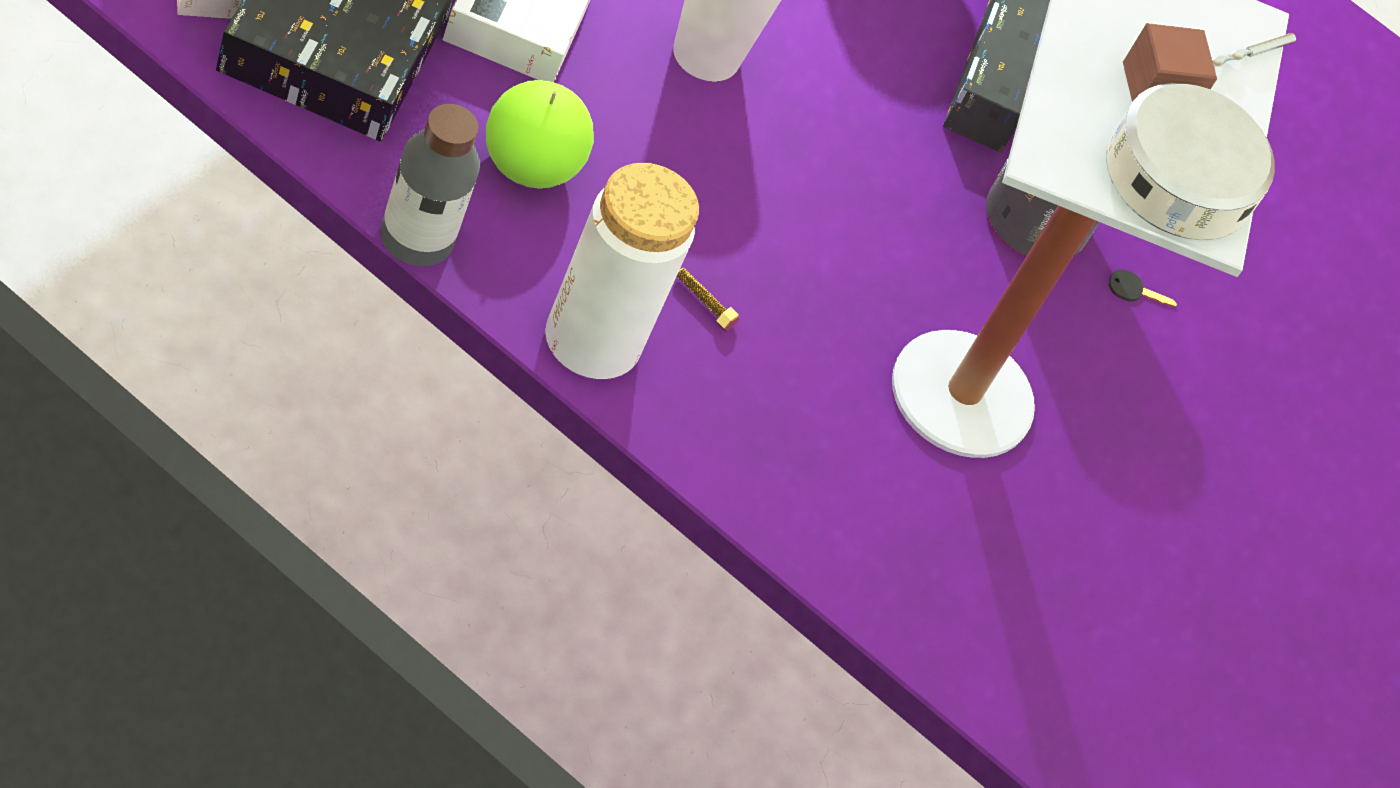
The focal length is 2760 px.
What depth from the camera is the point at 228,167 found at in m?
2.597

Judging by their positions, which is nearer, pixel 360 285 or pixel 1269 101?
pixel 1269 101

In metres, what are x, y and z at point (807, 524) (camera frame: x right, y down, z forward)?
(0.065, 0.079, 1.672)

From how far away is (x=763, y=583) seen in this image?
165.5 centimetres

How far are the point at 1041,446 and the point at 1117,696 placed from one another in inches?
7.03

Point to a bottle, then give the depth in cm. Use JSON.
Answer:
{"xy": [432, 188], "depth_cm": 163.9}

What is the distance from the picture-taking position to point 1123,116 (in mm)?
1501

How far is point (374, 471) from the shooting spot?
2453mm

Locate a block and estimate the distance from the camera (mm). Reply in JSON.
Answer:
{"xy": [1168, 59], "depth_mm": 1484}

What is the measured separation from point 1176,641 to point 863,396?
246mm

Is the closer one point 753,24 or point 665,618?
point 753,24

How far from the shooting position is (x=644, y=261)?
158.6cm

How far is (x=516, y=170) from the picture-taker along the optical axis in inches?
67.92

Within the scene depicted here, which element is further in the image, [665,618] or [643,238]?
[665,618]

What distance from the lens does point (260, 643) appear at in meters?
1.411

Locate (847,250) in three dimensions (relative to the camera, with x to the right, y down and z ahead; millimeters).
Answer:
(96, -94, 1804)

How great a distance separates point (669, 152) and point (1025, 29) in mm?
279

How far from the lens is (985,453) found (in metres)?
1.733

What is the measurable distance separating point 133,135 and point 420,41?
0.909m
